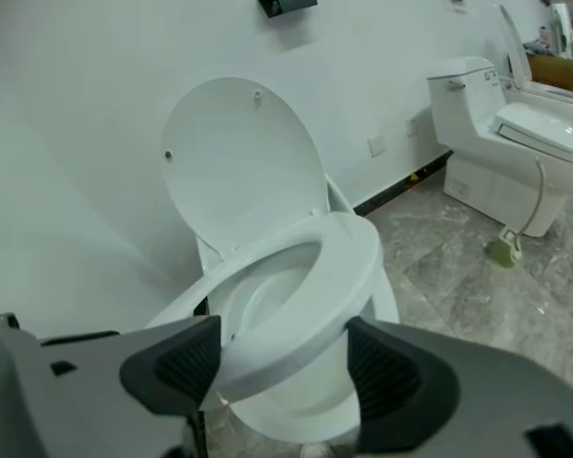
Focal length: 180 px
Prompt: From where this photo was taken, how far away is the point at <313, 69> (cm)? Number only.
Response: 55.1

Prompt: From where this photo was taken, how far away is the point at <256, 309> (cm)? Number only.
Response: 43.3

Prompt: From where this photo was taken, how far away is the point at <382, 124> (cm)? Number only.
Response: 72.0

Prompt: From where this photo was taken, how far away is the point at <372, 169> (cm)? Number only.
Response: 83.4

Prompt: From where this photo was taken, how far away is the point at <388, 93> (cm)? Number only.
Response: 64.7

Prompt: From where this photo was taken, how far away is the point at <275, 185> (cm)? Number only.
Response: 41.5

